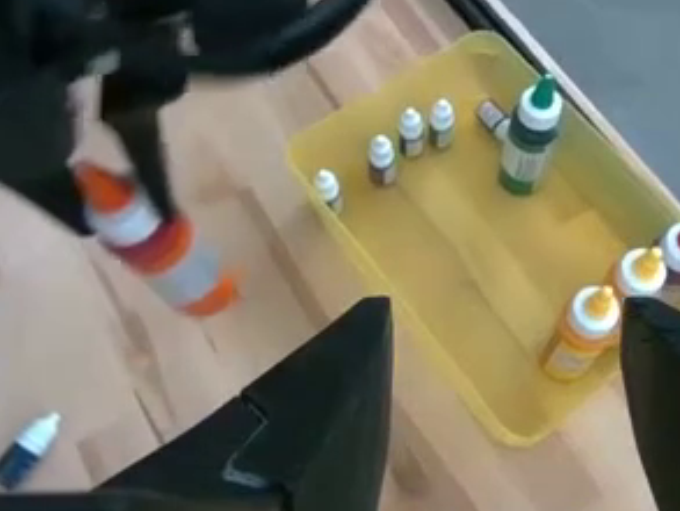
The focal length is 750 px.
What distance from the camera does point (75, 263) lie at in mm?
562

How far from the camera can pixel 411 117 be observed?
54.4 cm

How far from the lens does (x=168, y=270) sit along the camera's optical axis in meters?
0.344

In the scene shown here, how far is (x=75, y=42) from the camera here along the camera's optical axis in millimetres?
198

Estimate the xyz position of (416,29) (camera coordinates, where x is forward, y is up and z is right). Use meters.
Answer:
(0.636, 0.194, 0.066)

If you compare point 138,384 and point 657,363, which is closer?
point 657,363

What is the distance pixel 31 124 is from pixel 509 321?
38.0 cm

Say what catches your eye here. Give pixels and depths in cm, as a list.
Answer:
- green cap [544, 94]: 47.1 cm
- yellow tray [490, 354]: 51.0 cm

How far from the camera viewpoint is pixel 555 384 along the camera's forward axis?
0.497 metres

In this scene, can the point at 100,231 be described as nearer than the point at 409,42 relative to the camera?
Yes

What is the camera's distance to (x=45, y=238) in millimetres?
573

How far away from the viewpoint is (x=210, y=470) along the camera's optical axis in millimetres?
64

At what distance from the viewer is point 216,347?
52.8 centimetres

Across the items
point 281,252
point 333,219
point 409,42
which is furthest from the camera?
point 409,42

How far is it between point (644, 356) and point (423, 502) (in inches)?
15.62

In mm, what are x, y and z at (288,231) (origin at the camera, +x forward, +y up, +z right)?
(562, 19, -35)

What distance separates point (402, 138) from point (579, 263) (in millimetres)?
160

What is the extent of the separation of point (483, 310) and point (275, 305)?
145 millimetres
